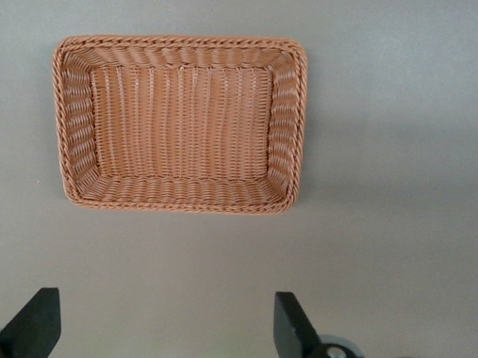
1. Do you know how wide the brown wicker basket is?
a. 244 mm
b. 129 mm
c. 36 mm
d. 69 mm
a
2. Tell me the actual length of the brown wicker basket.
a. 1040 mm
b. 344 mm
c. 598 mm
d. 1810 mm
b
3. the depth at the brown wicker basket?
a. 861 mm
b. 1303 mm
c. 569 mm
d. 1973 mm
c
